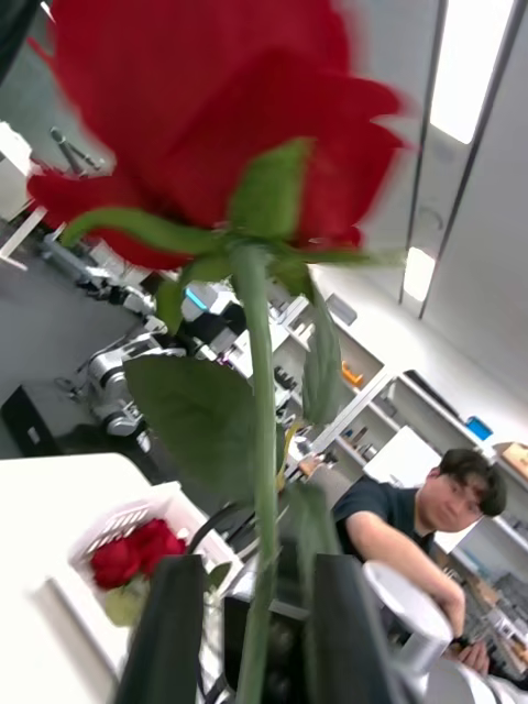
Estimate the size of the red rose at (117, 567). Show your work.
Physical size ≈ 6.1 cm
Endpoints: (105, 545), (125, 583)
Apparent size = √((125 - 105)² + (583 - 545)²) = 43 px
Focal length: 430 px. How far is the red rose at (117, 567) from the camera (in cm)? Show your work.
Depth = focal length · physical size / apparent size = 430 · 6.1 / 43 = 61.0 cm
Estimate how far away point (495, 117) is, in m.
2.351
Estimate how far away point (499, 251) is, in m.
3.307
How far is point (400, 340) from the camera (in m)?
5.804
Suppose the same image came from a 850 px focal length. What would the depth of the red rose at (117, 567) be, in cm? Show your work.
Depth = focal length · physical size / apparent size = 850 · 6.1 / 43 = 120.6 cm
